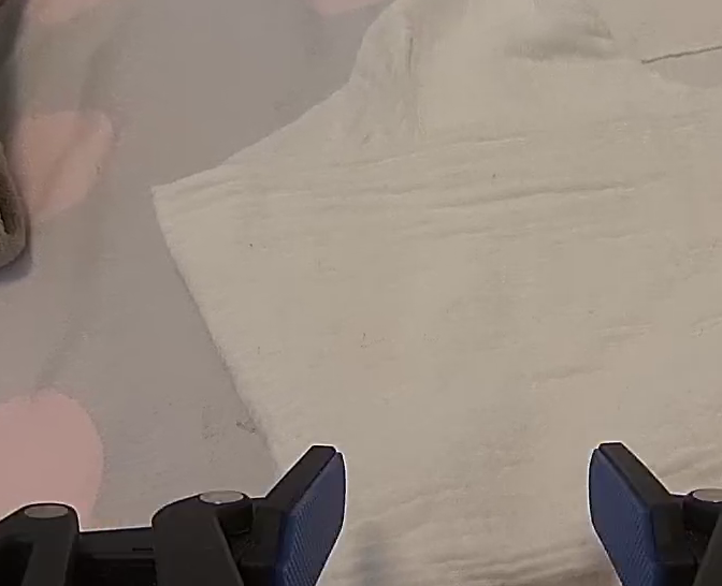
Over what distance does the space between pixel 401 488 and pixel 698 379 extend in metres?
0.102

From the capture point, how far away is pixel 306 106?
33.8 cm

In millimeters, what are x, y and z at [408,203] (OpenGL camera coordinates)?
(18, 33, -299)

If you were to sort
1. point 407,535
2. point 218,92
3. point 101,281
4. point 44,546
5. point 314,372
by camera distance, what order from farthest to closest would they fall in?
point 218,92, point 101,281, point 314,372, point 407,535, point 44,546

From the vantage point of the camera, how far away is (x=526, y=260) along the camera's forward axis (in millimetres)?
279

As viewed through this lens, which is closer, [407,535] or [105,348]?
[407,535]

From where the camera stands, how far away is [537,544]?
22.3 cm

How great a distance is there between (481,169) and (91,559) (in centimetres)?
23.8

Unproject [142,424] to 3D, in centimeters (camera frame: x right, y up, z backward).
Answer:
(-7.6, -4.5, -26.7)

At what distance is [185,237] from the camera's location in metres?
0.307

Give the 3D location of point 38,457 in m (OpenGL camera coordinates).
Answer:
(-0.116, -0.058, -0.265)

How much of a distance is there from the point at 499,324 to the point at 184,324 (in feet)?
0.367

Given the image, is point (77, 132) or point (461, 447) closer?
point (461, 447)

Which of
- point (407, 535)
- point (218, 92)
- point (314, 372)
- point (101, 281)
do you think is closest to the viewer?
point (407, 535)

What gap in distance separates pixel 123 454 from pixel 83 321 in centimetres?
6.0

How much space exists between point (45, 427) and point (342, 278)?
0.121m

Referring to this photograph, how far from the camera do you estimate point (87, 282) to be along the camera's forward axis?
0.997ft

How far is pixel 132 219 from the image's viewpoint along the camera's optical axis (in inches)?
12.53

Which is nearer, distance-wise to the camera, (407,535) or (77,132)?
(407,535)

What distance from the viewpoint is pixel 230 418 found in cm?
26.3

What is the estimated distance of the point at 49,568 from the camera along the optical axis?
8.4 centimetres

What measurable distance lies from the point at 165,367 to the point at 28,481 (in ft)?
0.215

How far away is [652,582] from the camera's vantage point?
9.6 cm
